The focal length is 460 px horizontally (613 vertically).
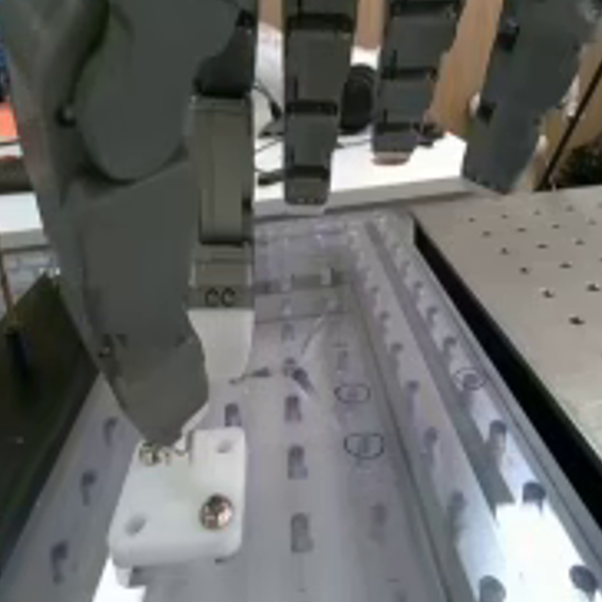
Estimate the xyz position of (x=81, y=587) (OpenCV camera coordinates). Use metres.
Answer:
(-0.063, 0.062, 0.129)

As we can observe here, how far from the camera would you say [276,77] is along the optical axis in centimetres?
95.3

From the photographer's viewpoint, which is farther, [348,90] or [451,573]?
[348,90]

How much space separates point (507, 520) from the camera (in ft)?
0.447

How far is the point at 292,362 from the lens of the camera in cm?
20.9

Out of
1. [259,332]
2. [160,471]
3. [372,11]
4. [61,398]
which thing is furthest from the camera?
[372,11]

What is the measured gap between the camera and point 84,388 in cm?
19.7

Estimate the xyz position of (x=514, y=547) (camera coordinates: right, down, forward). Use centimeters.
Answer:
(6.1, 5.3, 13.0)

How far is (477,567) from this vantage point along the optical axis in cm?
12.6

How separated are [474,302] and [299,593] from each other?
6.39 inches

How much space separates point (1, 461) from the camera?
16.0 cm

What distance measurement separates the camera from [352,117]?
35.16 inches

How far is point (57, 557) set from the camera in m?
0.137

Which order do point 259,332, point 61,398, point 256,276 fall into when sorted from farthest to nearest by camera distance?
point 256,276
point 259,332
point 61,398

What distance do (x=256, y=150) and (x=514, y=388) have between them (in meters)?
0.713

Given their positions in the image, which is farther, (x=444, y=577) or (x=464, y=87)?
(x=464, y=87)

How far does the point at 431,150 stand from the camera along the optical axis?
761 mm

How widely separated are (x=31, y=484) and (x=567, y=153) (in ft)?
10.646

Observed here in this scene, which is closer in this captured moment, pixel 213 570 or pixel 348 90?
pixel 213 570

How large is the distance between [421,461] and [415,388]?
0.112ft

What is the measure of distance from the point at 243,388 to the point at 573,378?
0.450ft

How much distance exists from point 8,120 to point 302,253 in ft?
2.939

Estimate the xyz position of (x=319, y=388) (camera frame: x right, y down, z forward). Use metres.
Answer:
(0.008, 0.028, 0.192)
